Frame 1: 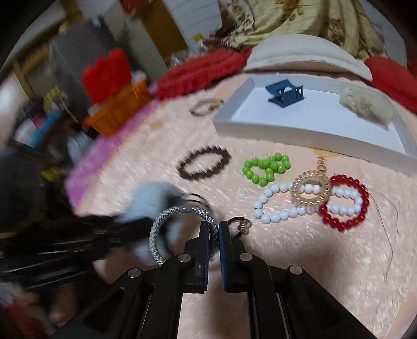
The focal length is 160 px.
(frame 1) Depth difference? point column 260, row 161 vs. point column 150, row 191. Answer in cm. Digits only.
4.6
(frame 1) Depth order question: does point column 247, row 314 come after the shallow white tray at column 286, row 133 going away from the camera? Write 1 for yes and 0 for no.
0
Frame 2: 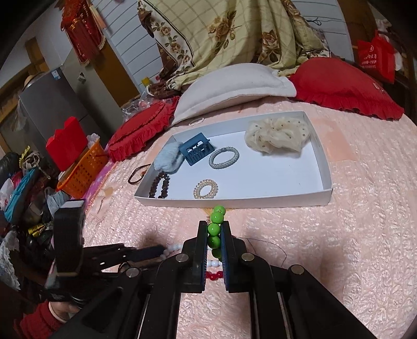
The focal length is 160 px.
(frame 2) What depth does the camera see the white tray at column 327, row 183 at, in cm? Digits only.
17.2
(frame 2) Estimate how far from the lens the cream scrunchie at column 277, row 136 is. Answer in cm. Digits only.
23.2
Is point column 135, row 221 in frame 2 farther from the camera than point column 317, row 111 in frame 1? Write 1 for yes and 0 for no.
1
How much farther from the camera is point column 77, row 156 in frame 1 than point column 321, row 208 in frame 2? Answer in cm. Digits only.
72.9
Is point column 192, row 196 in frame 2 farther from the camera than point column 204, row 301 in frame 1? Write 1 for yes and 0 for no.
1
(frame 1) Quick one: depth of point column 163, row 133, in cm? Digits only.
33.6
